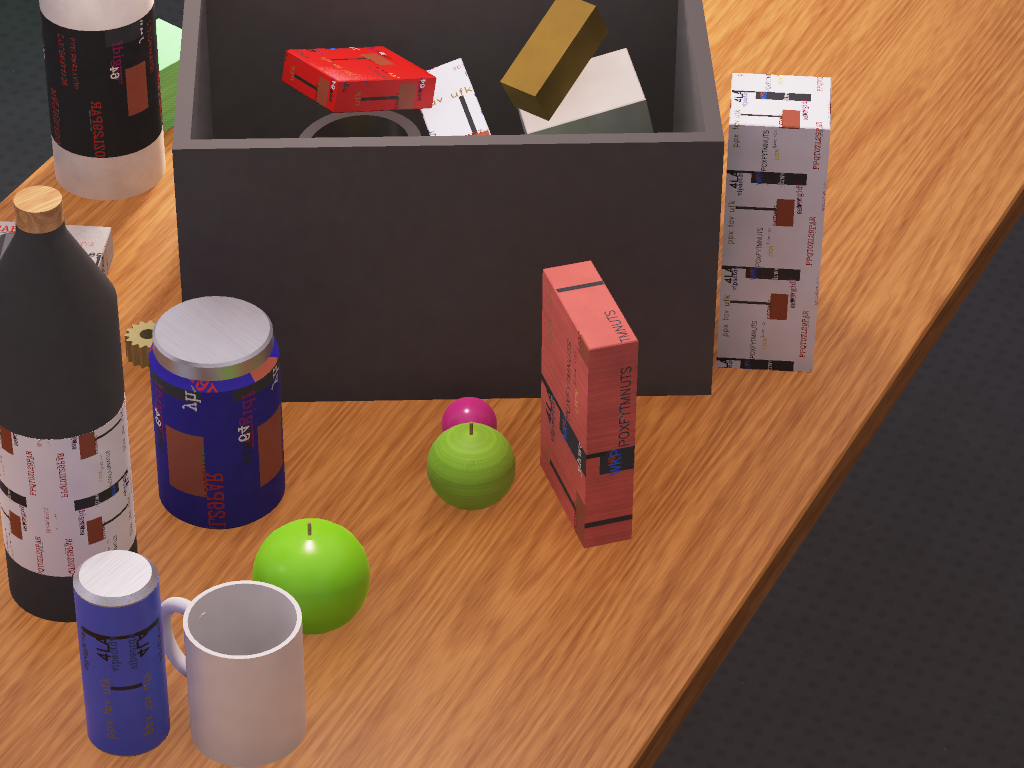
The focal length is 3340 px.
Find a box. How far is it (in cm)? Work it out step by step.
Location: (588, 403)
Endpoints: (587, 547), (591, 261)
Apparent span = √((591 - 587)² + (547 - 261)²) = 286 px
Actual span ≈ 19.7 cm
Depth = focal length · actual span / apparent span = 3340 · 19.7 / 286 = 230.1 cm
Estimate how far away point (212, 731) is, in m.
2.11
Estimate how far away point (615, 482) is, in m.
2.27
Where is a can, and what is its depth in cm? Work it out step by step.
Location: (122, 652)
Endpoints: (80, 657), (164, 649)
Apparent span = √((164 - 80)² + (657 - 649)²) = 84 px
Actual span ≈ 5.2 cm
Depth = focal length · actual span / apparent span = 3340 · 5.2 / 84 = 206.8 cm
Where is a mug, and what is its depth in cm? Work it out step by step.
Location: (241, 671)
Endpoints: (187, 678), (303, 669)
Apparent span = √((303 - 187)² + (678 - 669)²) = 116 px
Actual span ≈ 7.3 cm
Depth = focal length · actual span / apparent span = 3340 · 7.3 / 116 = 210.2 cm
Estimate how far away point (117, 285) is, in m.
2.54
